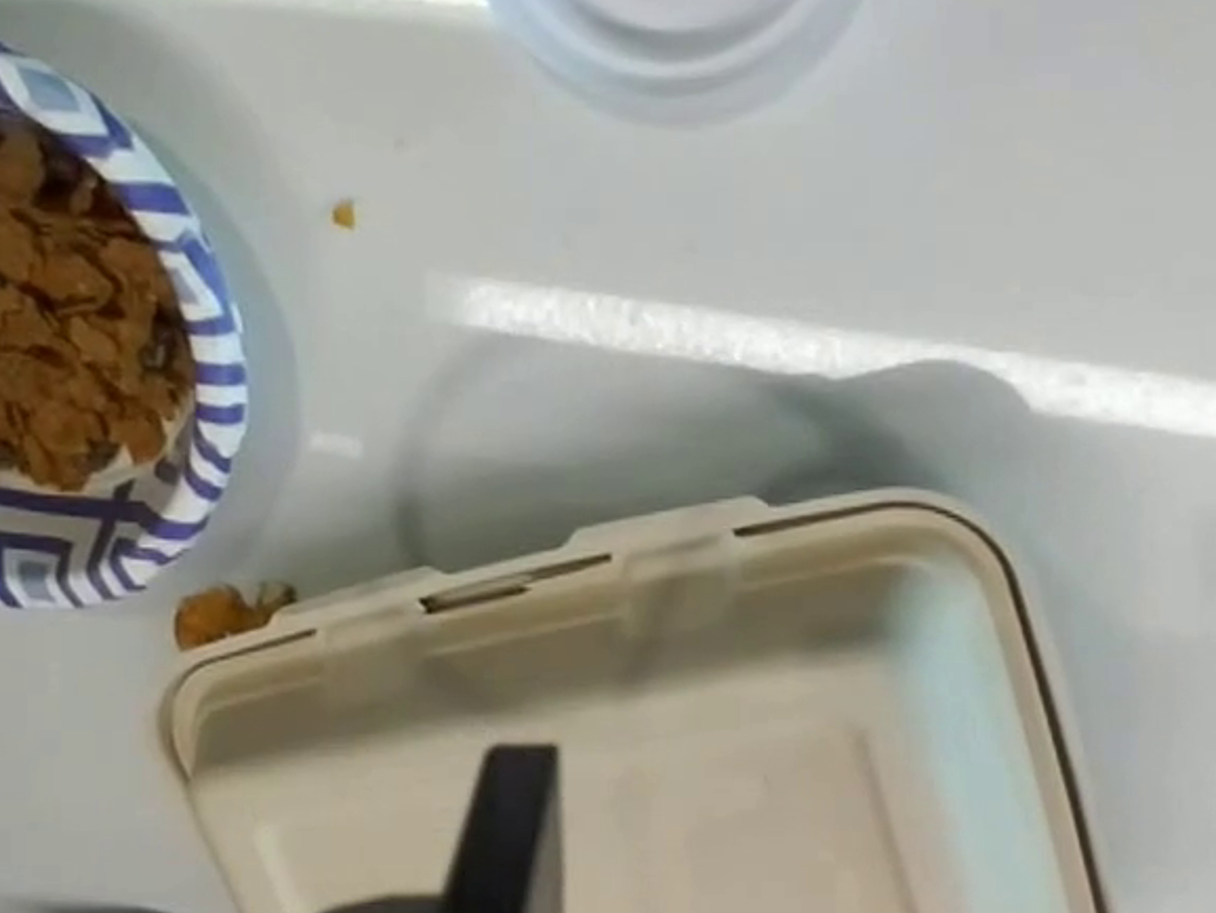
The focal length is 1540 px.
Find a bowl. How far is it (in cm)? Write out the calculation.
Pixel: (26, 548)
Endpoints: (2, 47), (44, 607)
Span in the image = √((44 - 2)² + (607 - 47)²) = 562 px
Real span ≈ 14.3 cm
Depth = focal length · real span / span in the image = 1540 · 14.3 / 562 = 39.2 cm
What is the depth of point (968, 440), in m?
0.379
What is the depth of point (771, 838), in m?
0.357
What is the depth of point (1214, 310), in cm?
35.1
